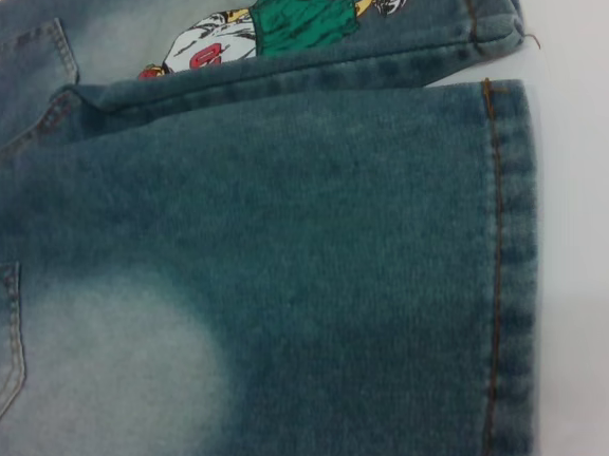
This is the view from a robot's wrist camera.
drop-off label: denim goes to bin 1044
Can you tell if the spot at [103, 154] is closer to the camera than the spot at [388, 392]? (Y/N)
N.
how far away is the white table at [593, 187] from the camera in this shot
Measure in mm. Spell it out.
One hundred eighty-six millimetres.
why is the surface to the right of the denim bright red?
it isn't red, it's white
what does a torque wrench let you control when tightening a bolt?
how much torque is applied
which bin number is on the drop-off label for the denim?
bin 1044
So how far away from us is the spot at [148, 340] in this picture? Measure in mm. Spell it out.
Two hundred thirty-eight millimetres.
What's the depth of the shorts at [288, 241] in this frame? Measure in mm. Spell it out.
Two hundred twenty-three millimetres.
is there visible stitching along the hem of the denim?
Yes, a line of stitching runs along the hem.
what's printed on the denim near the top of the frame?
a colorful cartoon-style graphic
